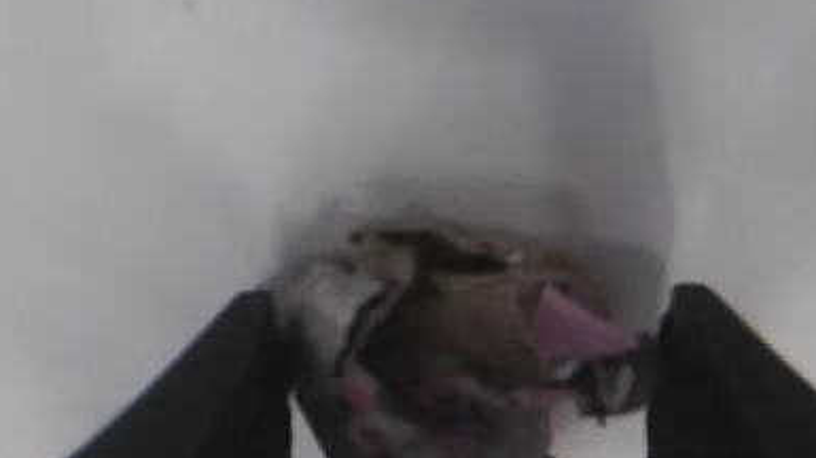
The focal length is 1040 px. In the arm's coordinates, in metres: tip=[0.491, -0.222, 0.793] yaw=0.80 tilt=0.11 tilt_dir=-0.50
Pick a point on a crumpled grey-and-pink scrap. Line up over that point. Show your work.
Crumpled grey-and-pink scrap: at (469, 450)
Spot straight below the gripper: (465, 317)
Error right in the picture ≈ 0.000 m
Error up in the picture ≈ 0.001 m
Picture right, in the arm's axes = (cos(yaw), sin(yaw)) = (cos(0.80), sin(0.80)) = (0.697, 0.717)
Picture up, in the arm's axes = (-sin(yaw), cos(yaw)) = (-0.717, 0.697)
Move = error right × picture right + error up × picture up = 0.000 × (0.697, 0.717) + 0.001 × (-0.717, 0.697) = (-0.001, 0.001) m
Target = tip + move = (0.491, -0.222) + (-0.001, 0.001) = (0.490, -0.221) m
Length of the move = √((-0.001)² + 0.001²) = 0.001 m
Already lined up (within 0.02 m)? 0.001 < 0.02, so yes
